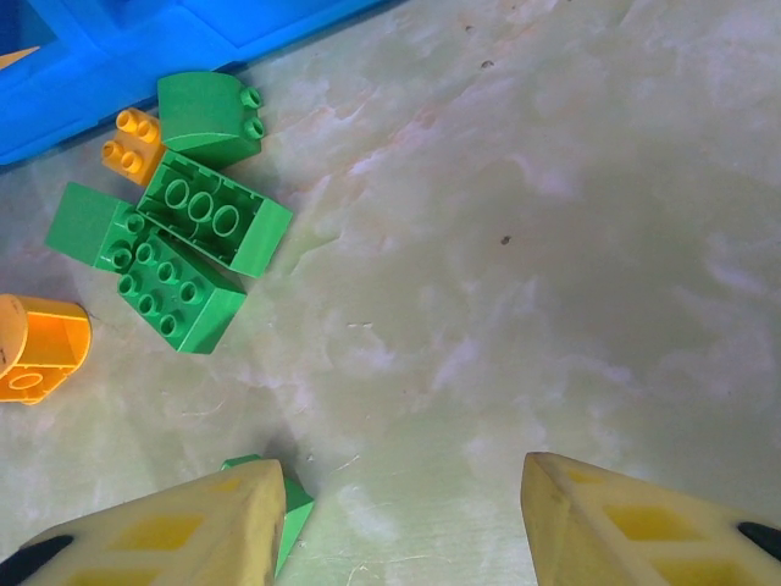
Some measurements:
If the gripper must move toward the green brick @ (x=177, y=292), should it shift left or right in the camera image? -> left
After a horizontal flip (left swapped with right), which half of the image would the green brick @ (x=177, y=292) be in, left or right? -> right
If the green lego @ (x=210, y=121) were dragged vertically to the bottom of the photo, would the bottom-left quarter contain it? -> yes
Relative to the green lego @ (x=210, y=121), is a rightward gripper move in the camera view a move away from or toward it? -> away from
